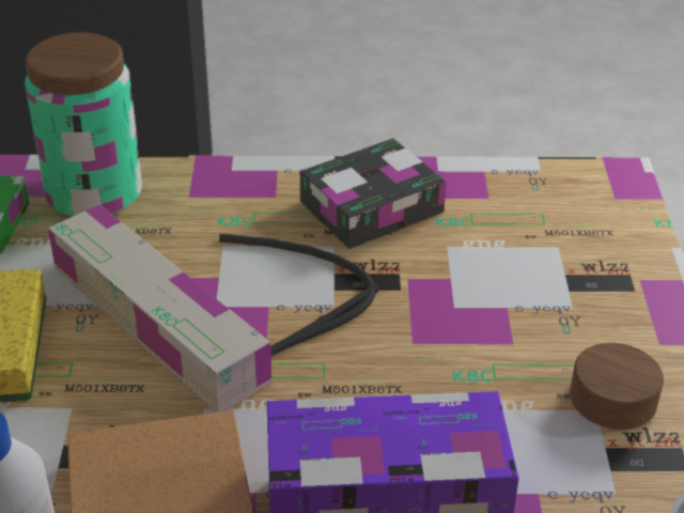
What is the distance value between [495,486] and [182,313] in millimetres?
253

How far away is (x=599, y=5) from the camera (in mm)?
2738

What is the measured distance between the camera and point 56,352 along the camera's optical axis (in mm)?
826

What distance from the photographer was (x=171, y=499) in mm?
696

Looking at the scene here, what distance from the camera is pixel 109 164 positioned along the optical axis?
2.995 ft

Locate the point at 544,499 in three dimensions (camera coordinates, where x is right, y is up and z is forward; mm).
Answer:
(122, -147, 730)

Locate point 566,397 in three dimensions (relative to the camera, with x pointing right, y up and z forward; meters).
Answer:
(0.148, -0.093, 0.797)

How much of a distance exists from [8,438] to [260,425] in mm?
206

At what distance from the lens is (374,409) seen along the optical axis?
69.0 cm

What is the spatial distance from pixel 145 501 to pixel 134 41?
131.7 centimetres

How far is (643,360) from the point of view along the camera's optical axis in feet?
2.586

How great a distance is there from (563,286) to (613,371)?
0.117 m

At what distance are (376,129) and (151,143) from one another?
19.59 inches

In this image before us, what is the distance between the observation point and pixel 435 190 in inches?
36.73

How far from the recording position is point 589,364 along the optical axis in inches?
30.89

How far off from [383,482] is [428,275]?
0.271 meters

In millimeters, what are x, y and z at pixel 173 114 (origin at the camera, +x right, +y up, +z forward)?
(-277, 233, 1987)

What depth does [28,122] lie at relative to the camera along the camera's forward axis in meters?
1.995
